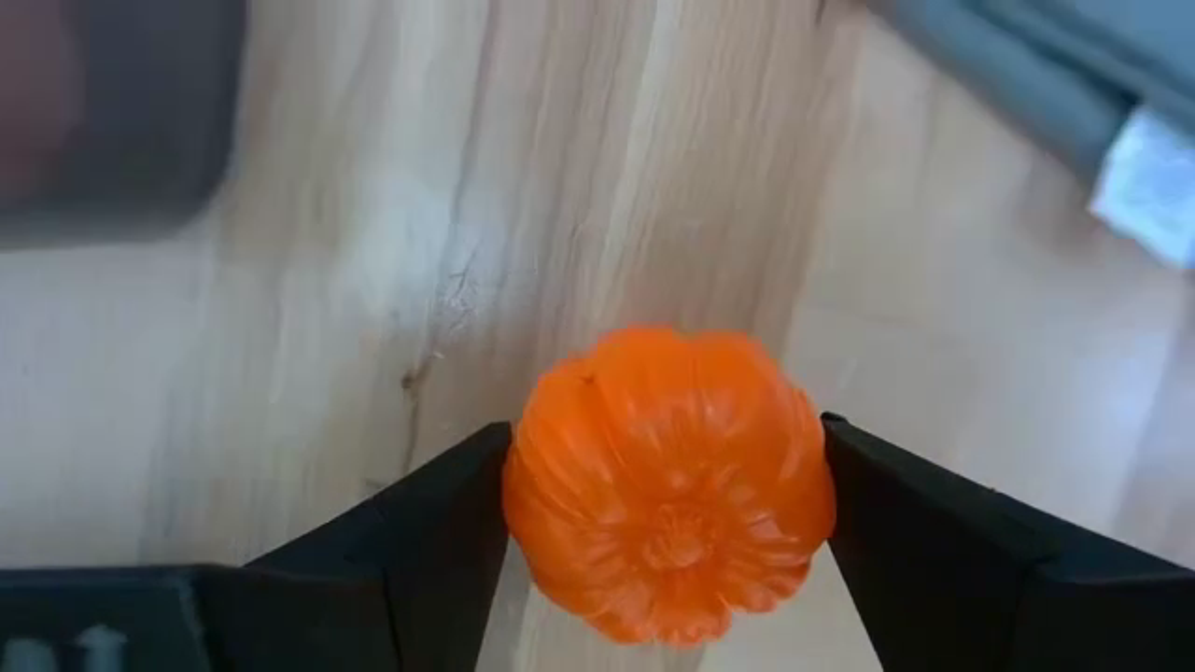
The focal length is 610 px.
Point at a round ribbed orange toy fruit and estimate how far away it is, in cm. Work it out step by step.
Location: (669, 488)
Opposite edges: (529, 558), (813, 407)
Apparent size = sqrt((813 - 529)**2 + (558 - 407)**2) = 322 px
Real size ~ 4.6 cm
Distance from the camera = focal length * real size / apparent size = 610 * 4.6 / 322 = 8.7 cm
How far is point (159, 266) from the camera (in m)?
0.128
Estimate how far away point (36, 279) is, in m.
0.128
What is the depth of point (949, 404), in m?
0.137
